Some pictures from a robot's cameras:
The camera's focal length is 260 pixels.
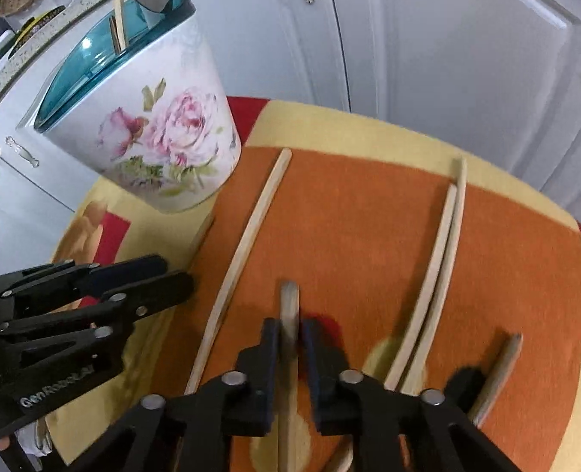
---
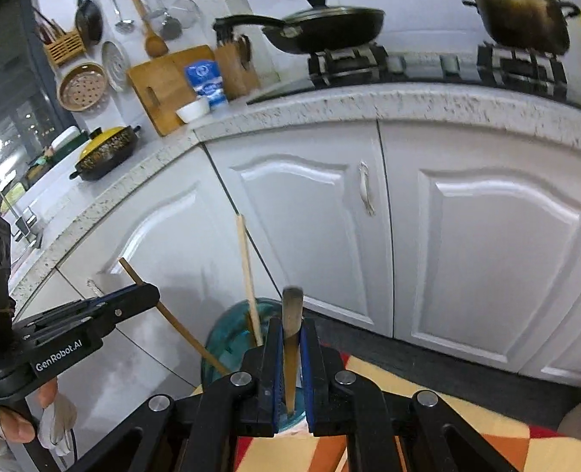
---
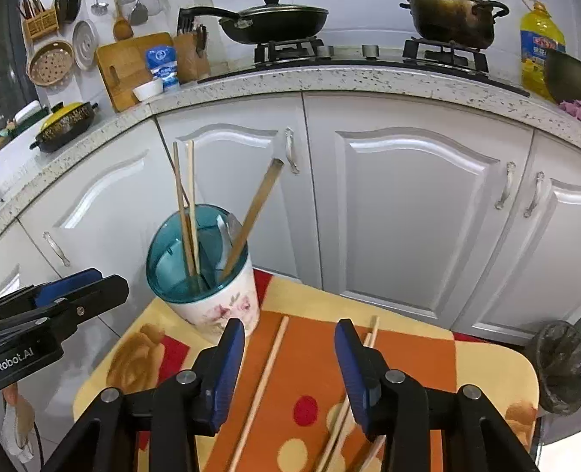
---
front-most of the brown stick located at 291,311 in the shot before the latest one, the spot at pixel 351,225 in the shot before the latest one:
brown stick located at 291,311 in the shot before the latest one
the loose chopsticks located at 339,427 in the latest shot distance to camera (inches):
8.6
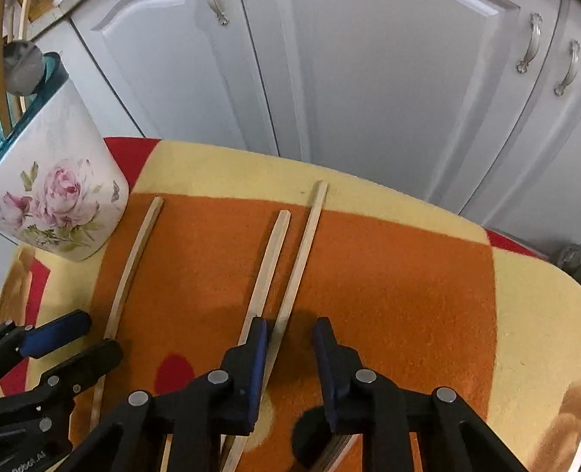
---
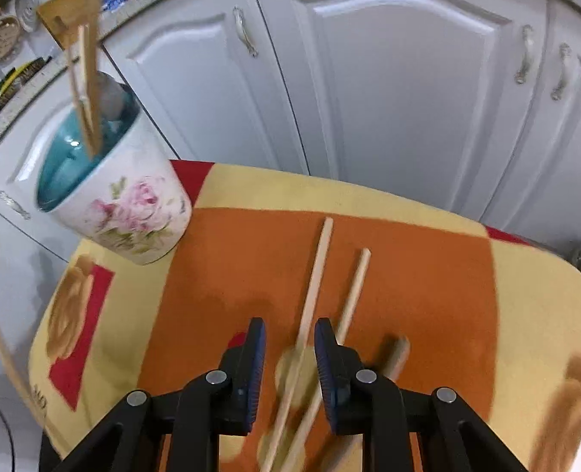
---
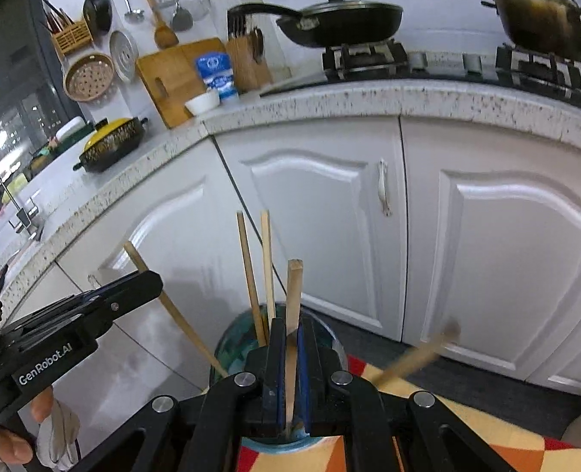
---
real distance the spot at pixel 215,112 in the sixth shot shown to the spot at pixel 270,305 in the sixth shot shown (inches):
21.9
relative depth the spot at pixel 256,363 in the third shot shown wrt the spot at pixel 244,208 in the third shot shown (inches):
-18.1
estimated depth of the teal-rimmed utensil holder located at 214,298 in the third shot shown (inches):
9.5
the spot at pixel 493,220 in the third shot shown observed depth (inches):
17.0
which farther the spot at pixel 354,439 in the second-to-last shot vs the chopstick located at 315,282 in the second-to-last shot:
chopstick located at 315,282 in the second-to-last shot
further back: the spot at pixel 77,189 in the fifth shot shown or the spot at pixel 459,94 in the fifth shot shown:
spot at pixel 459,94 in the fifth shot shown
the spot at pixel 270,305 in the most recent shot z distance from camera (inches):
8.5
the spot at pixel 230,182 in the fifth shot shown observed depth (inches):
10.0
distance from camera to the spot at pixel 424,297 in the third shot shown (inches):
26.3
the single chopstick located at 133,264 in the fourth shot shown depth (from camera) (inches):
5.9
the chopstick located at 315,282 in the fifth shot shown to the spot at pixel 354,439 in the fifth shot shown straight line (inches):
4.2
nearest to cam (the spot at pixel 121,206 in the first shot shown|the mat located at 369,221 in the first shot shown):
mat located at 369,221 in the first shot shown
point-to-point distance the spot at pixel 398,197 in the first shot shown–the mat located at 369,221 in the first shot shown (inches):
1.0
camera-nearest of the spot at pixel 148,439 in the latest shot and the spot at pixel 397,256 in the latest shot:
spot at pixel 148,439 in the latest shot
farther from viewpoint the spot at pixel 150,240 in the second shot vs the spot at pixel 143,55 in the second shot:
spot at pixel 143,55 in the second shot
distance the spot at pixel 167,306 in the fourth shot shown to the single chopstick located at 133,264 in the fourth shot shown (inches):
1.6
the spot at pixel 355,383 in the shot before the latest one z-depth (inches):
2.8
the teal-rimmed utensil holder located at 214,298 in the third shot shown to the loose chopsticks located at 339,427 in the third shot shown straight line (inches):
7.4
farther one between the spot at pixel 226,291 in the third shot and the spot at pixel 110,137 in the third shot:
spot at pixel 110,137 in the third shot
